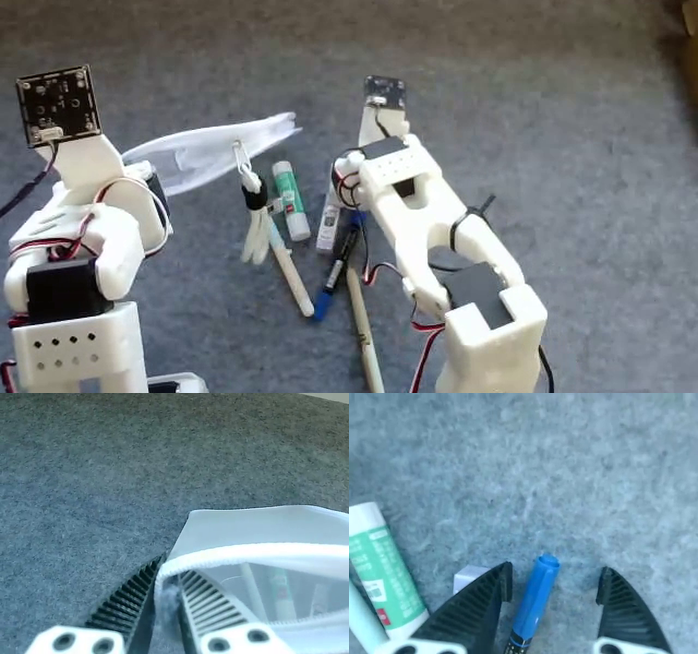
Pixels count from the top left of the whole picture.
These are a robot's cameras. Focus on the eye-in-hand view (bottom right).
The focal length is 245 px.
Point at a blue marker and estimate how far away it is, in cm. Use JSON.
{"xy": [534, 606], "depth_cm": 11.4}
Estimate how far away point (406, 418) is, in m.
0.115
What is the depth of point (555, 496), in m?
0.113
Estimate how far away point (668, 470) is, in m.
0.106
